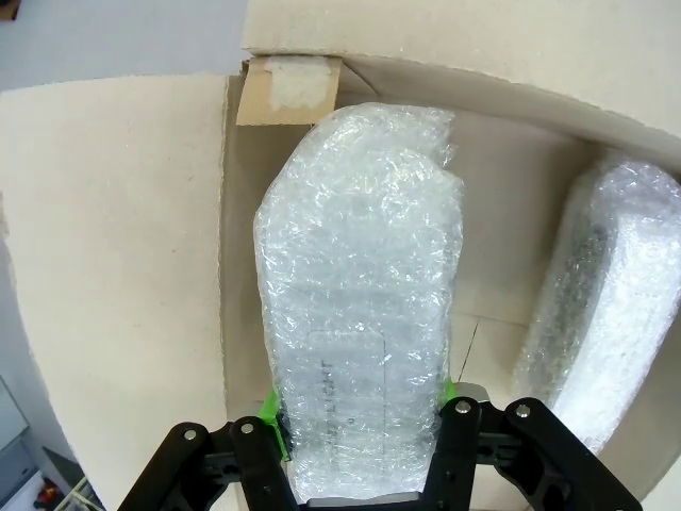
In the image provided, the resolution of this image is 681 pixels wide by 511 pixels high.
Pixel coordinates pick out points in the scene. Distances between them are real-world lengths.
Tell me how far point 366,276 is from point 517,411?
0.059m

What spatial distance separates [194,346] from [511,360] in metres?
0.205

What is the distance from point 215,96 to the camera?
0.122 m

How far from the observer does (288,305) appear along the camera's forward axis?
0.332ft

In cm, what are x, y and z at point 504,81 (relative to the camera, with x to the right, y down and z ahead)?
(5.0, -5.4, 10.1)

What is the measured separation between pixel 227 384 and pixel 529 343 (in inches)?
6.81

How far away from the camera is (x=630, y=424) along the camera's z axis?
24.4cm

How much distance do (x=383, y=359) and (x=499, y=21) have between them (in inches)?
4.18

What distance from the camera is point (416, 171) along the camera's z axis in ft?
0.301

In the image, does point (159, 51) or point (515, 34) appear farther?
point (159, 51)

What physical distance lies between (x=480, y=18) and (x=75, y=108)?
0.152 meters

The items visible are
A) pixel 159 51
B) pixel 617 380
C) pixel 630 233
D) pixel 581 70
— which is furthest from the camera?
pixel 159 51

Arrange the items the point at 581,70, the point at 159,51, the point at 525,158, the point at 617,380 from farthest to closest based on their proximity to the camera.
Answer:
the point at 159,51
the point at 525,158
the point at 617,380
the point at 581,70

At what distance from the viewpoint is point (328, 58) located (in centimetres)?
11.4

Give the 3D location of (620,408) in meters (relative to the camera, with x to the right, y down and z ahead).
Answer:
(0.150, 0.080, 0.154)

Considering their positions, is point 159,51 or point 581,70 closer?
point 581,70

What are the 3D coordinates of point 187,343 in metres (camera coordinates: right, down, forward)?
(-0.066, 0.038, 0.159)

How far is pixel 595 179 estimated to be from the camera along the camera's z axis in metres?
0.150

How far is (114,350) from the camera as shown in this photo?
6.35 inches

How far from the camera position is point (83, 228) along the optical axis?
0.140 metres

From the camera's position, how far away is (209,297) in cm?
15.0

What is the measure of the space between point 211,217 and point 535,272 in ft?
0.630
